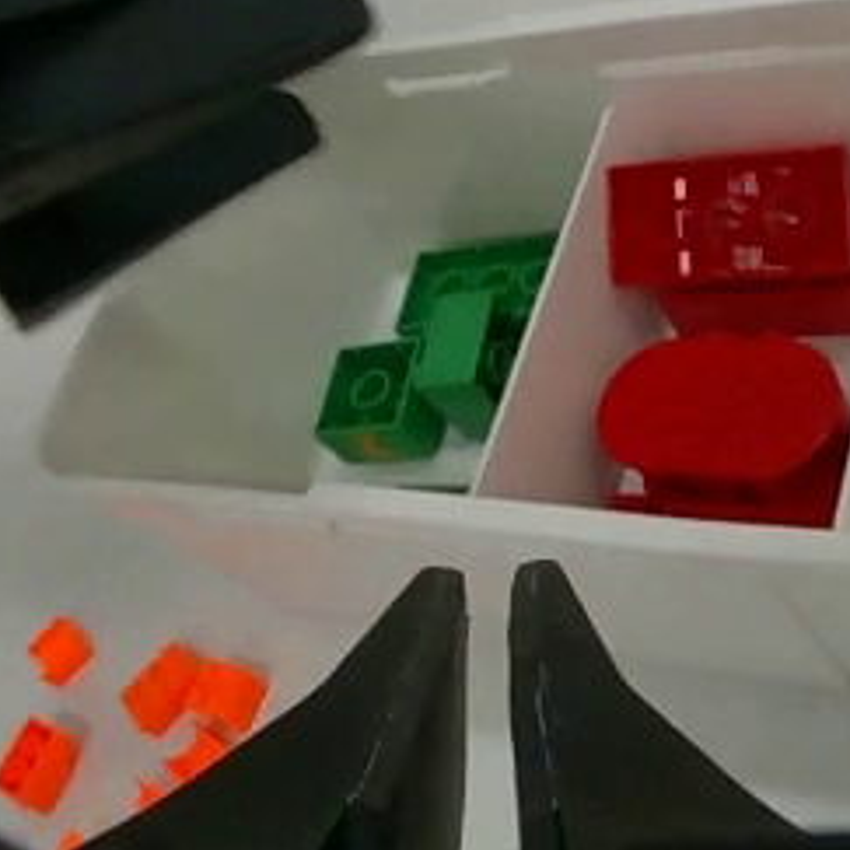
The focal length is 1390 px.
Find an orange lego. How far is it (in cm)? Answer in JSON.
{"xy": [36, 764], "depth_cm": 40.8}
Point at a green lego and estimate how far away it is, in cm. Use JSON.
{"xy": [372, 421], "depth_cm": 41.0}
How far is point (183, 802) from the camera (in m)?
0.09
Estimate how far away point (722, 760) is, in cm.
32.7
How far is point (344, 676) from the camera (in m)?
0.11
